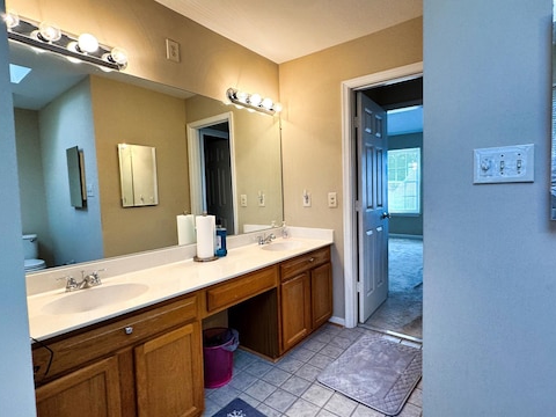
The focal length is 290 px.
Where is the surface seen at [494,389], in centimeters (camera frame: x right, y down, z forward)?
(81, 67, 102)

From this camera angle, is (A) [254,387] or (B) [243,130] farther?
(B) [243,130]

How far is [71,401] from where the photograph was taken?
1.10 m

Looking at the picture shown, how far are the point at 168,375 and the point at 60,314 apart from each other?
1.78 feet

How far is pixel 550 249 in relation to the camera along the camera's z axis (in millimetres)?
902

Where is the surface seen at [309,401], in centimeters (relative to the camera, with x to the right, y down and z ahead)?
(20, 114, 169)

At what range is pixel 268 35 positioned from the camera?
89.7 inches

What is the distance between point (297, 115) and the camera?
271 cm

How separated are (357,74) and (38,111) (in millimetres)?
2134

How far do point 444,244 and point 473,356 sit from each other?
1.42 ft

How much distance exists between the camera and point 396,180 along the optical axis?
22.0ft

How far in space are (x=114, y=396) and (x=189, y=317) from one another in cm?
40

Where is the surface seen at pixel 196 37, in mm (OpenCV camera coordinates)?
(-578, -1227, 2093)

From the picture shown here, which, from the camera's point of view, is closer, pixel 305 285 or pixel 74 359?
pixel 74 359

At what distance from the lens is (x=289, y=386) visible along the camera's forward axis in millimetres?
1830

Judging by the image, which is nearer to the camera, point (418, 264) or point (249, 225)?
point (249, 225)

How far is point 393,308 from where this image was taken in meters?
2.89

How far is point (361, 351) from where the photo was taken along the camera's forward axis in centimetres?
217

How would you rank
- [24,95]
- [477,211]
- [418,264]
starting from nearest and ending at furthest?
[477,211], [24,95], [418,264]

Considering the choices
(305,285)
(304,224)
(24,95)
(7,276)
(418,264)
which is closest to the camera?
(7,276)

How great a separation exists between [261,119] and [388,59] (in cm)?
118

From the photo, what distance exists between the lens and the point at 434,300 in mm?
1126

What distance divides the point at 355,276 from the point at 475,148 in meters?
1.75
